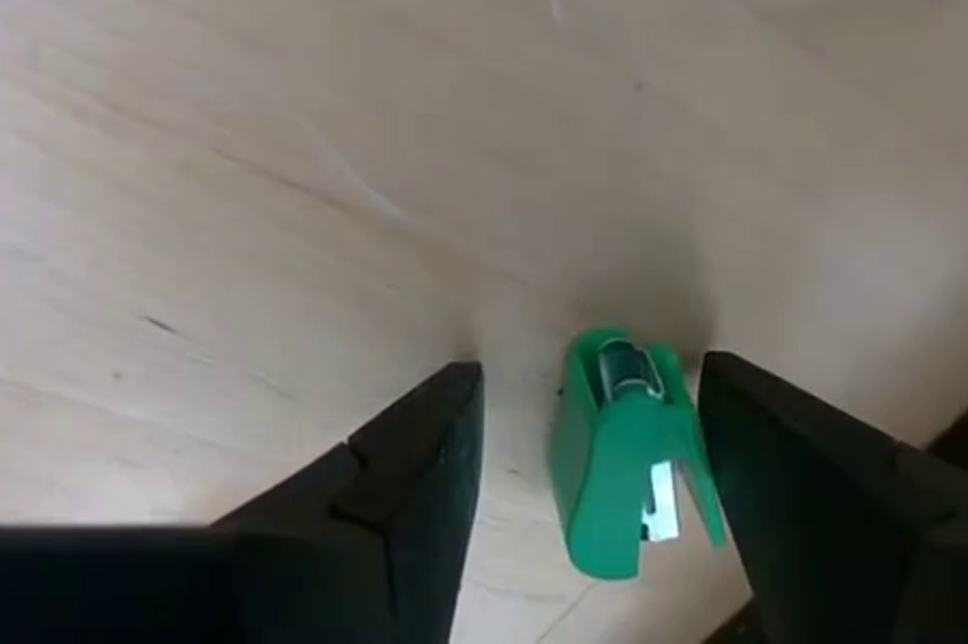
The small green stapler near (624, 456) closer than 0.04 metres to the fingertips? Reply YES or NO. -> YES
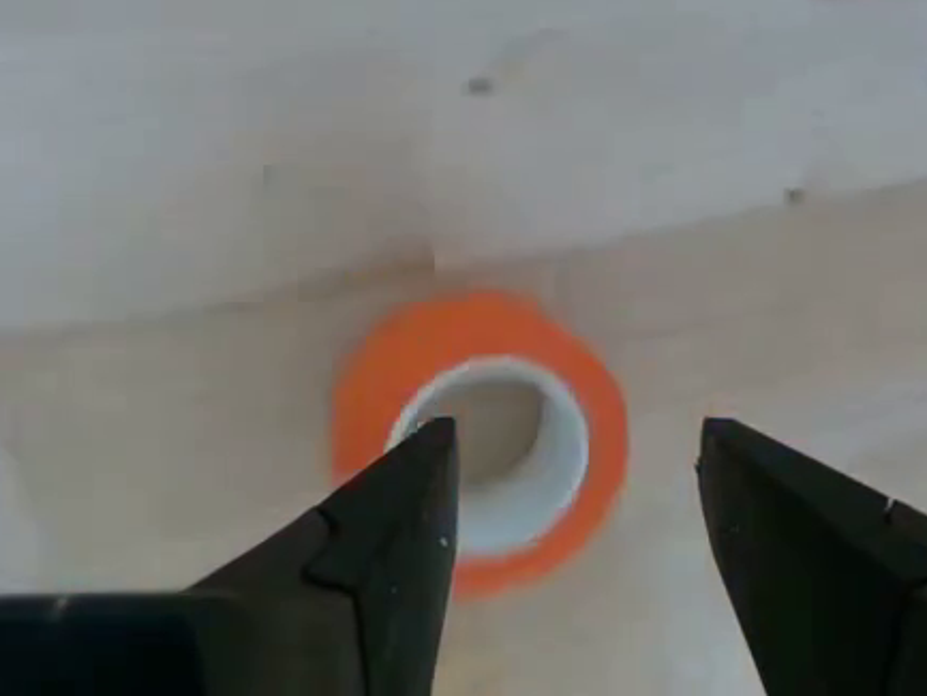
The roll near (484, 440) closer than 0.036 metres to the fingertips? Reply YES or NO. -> NO
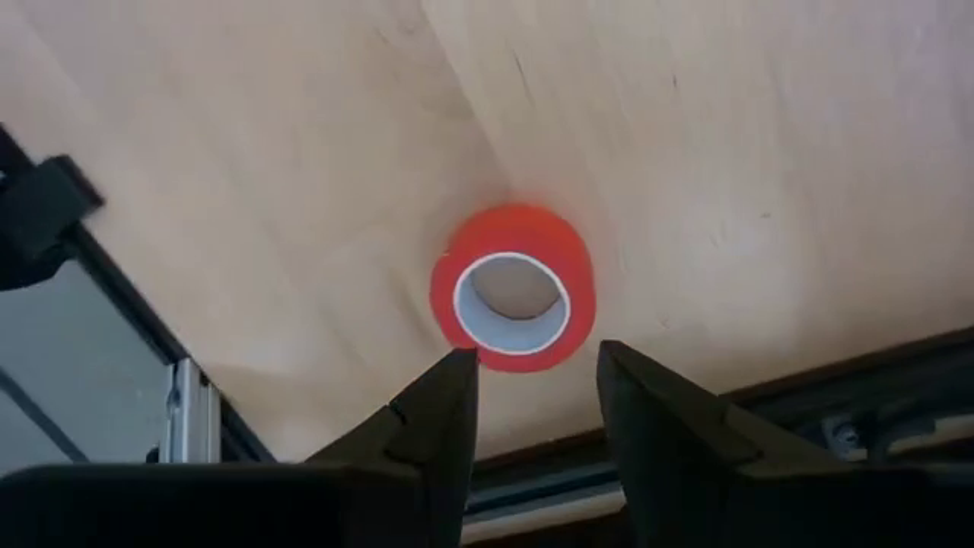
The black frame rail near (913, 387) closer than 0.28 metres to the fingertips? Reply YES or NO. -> YES
